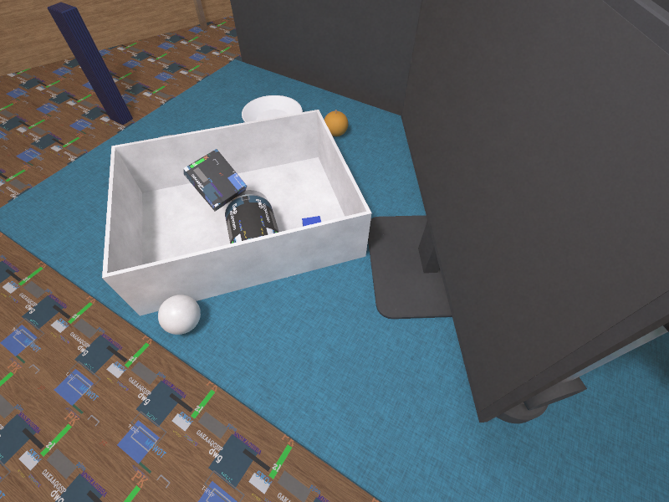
From the lens, the box @ <215, 179> is about 59.6 cm away.
The plate @ <269, 108> has a depth from the camera of 93.1 cm.
The camera sees point <565, 135> at a depth of 24.0 cm.
